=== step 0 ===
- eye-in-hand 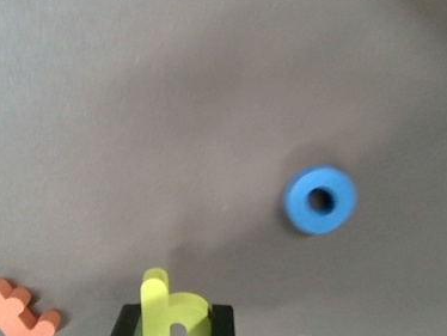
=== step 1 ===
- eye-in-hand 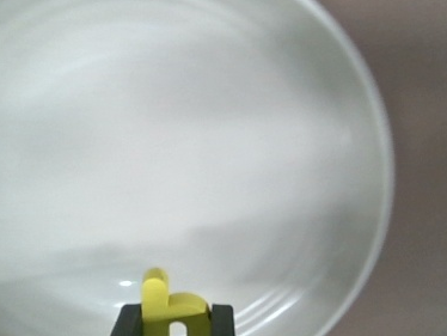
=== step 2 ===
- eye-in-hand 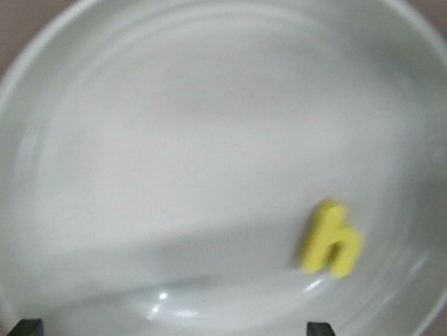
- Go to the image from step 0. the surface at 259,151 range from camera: 7 inches.
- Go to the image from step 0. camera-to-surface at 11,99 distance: 6 inches.
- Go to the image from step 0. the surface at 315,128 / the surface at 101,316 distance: 4 inches.
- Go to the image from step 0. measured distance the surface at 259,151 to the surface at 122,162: 2 inches.
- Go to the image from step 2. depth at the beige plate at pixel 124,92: 7 inches.
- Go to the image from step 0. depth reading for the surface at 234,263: 7 inches.
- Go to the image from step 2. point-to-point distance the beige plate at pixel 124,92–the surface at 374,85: 4 inches.
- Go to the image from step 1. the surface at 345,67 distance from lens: 7 inches.
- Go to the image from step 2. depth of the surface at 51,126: 7 inches.
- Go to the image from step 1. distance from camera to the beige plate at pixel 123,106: 7 inches.
